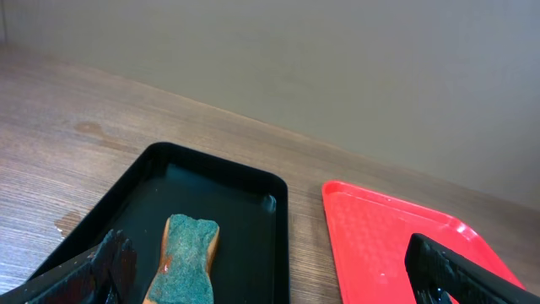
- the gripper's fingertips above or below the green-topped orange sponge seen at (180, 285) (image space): above
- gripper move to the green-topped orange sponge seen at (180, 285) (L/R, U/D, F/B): 7.2 centimeters left, 12.0 centimeters down, 7.8 centimeters forward
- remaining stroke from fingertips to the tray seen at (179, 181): 23.5 centimeters
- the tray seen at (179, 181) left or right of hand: left
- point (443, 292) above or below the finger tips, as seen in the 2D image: below
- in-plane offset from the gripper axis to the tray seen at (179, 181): 12.0 centimeters left, 11.9 centimeters down
